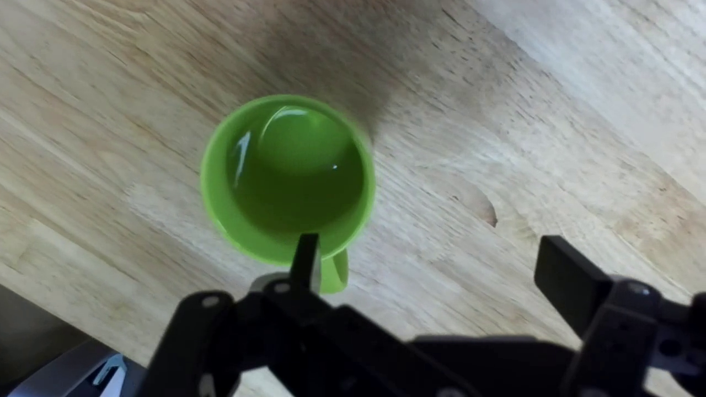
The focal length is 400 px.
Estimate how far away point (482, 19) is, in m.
0.257
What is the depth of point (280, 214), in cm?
26.1
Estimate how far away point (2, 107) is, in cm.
28.5
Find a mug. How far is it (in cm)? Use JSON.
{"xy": [295, 165], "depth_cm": 28.6}
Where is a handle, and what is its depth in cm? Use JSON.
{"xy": [335, 274], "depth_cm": 22.9}
